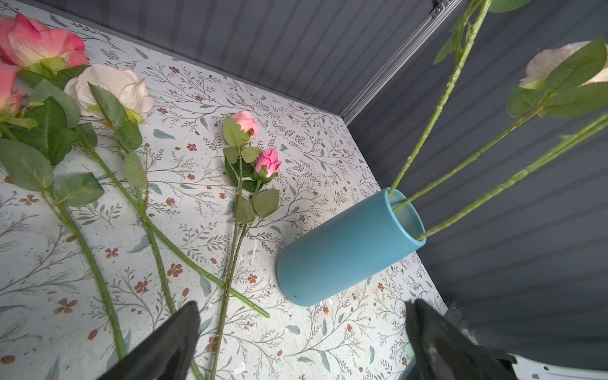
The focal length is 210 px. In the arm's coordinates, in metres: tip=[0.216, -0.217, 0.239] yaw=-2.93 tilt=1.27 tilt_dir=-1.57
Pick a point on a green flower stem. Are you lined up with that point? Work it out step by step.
Green flower stem: pixel (476, 27)
Where the gripper would land, going straight down: (184, 364)
Error right in the picture ≈ 0.075 m
Error up in the picture ≈ 0.170 m
Picture right, in the arm's axes = (cos(yaw), sin(yaw)) = (cos(-2.93), sin(-2.93)) = (-0.978, -0.210)
Picture up, in the arm's axes = (-sin(yaw), cos(yaw)) = (0.210, -0.978)
Move = error right * picture right + error up * picture up = 0.075 * (-0.978, -0.210) + 0.170 * (0.210, -0.978) = (-0.038, -0.182) m
Target = tip + move = (0.216, -0.217) + (-0.038, -0.182) = (0.178, -0.399) m
Distance to move = sqrt((-0.038)^2 + (-0.182)^2) = 0.186 m
Lined up (within 0.02 m)? 0.186 >= 0.02, so no
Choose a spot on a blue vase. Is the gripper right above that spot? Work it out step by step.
Blue vase: pixel (366, 238)
Where the gripper would land, going straight down: (184, 364)
Error right in the picture ≈ 0.119 m
Error up in the picture ≈ 0.097 m
Picture right, in the arm's axes = (cos(yaw), sin(yaw)) = (cos(-2.93), sin(-2.93)) = (-0.978, -0.210)
Picture up, in the arm's axes = (-sin(yaw), cos(yaw)) = (0.210, -0.978)
Move = error right * picture right + error up * picture up = 0.119 * (-0.978, -0.210) + 0.097 * (0.210, -0.978) = (-0.096, -0.120) m
Target = tip + move = (0.216, -0.217) + (-0.096, -0.120) = (0.120, -0.337) m
Distance to move = sqrt((-0.096)^2 + (-0.120)^2) = 0.154 m
Lined up (within 0.02 m)? 0.154 >= 0.02, so no
